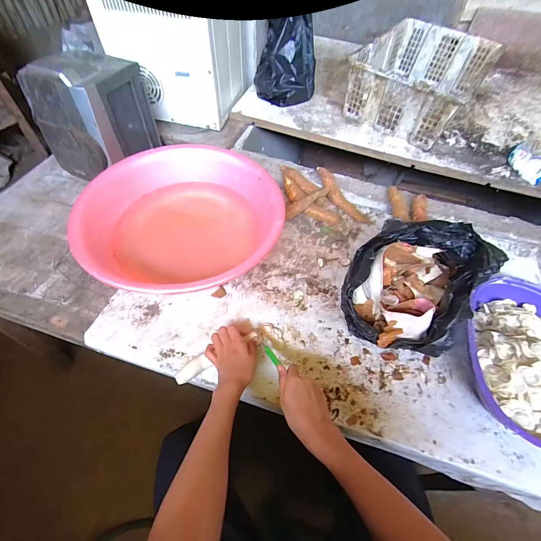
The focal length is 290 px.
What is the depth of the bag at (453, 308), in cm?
57.0
